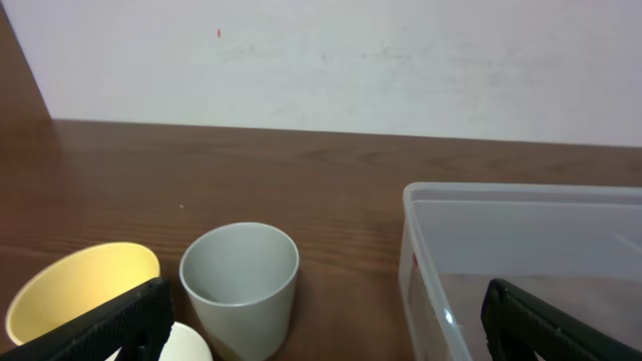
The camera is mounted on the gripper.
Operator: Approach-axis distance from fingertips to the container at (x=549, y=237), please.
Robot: 192 mm
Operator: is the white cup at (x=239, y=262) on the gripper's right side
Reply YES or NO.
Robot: NO
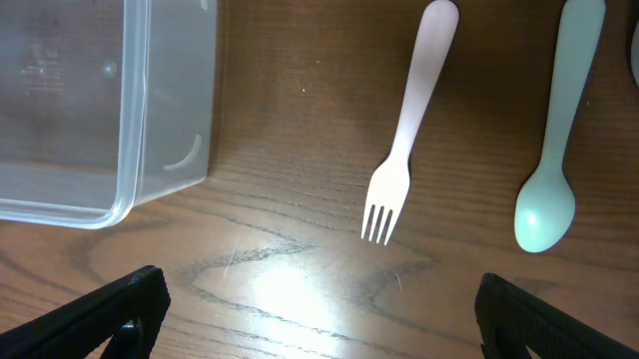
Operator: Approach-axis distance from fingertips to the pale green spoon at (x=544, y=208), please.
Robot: 103 mm
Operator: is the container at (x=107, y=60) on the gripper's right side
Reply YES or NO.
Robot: NO
